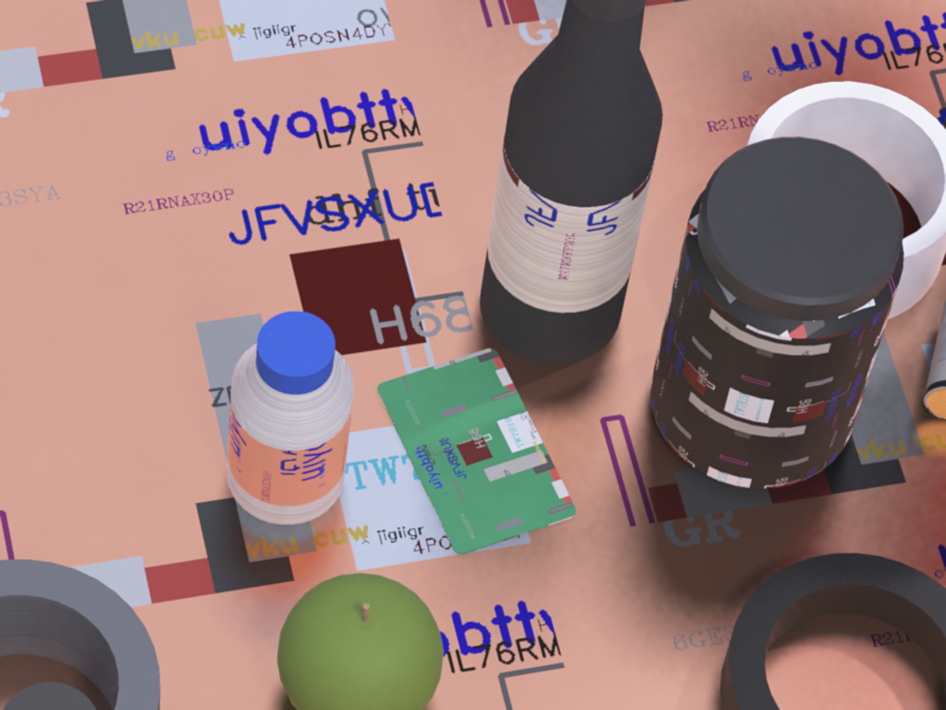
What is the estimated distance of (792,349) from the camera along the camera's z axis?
145.1 centimetres

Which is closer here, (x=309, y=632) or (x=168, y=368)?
(x=309, y=632)

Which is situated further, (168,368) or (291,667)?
(168,368)

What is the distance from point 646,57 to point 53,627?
39.2 cm

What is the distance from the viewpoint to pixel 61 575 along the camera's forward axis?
144.3 centimetres

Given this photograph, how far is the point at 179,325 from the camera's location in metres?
1.566

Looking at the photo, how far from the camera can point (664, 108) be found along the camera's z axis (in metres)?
1.646

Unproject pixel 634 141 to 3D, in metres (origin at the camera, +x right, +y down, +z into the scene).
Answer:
(0.062, -0.082, 1.453)

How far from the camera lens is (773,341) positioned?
144.9cm

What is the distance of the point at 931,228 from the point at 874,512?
4.76 inches

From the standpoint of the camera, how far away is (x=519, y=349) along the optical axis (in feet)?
5.139

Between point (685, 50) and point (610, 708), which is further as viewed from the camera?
point (685, 50)

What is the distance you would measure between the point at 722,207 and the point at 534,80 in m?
0.087

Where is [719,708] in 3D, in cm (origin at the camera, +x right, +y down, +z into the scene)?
(9.7, 13.9, 149.0)

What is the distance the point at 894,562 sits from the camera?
1505 mm

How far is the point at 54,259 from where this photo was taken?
5.176 ft

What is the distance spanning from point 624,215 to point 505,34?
197mm
